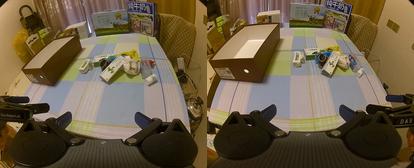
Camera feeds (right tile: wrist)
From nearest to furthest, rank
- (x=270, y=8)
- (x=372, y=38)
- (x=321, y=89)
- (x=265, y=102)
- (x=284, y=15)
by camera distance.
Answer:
(x=265, y=102), (x=321, y=89), (x=372, y=38), (x=270, y=8), (x=284, y=15)

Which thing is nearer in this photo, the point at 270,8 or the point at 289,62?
the point at 289,62

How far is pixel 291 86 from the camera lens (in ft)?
1.118

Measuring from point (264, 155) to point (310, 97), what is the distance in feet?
0.940

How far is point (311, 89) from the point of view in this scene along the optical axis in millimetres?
344

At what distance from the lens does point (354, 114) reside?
90 millimetres

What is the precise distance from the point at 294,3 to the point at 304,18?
14.9 centimetres

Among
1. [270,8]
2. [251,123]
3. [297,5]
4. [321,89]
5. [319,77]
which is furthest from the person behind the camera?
[270,8]

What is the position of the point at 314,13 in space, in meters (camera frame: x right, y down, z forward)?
(0.050, -0.522, 0.599)

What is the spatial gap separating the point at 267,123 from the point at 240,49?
1.876 ft

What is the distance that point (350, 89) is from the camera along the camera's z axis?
1.191 feet

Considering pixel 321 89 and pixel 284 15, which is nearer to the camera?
pixel 321 89

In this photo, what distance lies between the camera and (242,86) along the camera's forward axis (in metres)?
0.310

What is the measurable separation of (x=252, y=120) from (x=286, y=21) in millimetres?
1756

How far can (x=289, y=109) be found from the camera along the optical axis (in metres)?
0.285

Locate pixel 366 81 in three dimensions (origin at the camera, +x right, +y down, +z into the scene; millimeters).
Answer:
(284, -3, 404)

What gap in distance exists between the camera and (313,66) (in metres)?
0.422

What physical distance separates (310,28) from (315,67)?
460 millimetres

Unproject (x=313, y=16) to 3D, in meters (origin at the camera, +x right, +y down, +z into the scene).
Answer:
(0.042, -0.503, 0.623)

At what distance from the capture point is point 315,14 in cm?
60.8

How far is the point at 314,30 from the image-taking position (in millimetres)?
672

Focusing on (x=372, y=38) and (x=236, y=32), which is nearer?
(x=236, y=32)

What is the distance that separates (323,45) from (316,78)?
0.269m
